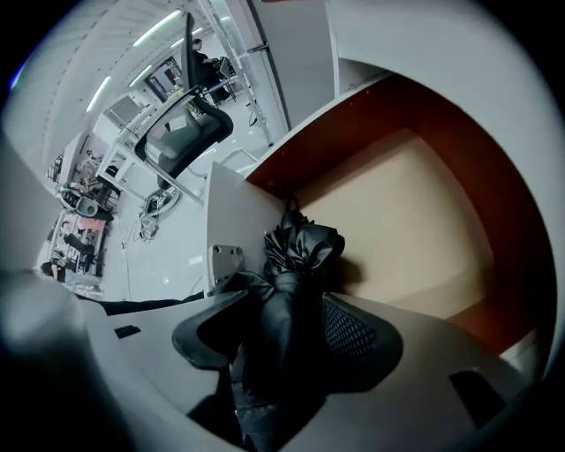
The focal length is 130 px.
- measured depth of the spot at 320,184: 228 millimeters
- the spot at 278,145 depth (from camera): 172 millimeters
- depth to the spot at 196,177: 1093 millimeters
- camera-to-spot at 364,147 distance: 186 millimeters
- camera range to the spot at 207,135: 512 millimeters
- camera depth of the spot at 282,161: 193 millimeters
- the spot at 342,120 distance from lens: 144 millimeters
